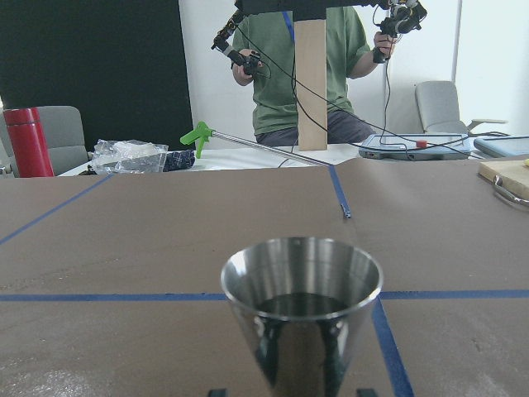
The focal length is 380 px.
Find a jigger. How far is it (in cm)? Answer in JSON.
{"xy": [302, 294], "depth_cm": 13.7}
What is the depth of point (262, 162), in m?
1.164
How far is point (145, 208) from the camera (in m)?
0.526
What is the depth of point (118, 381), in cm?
23.2
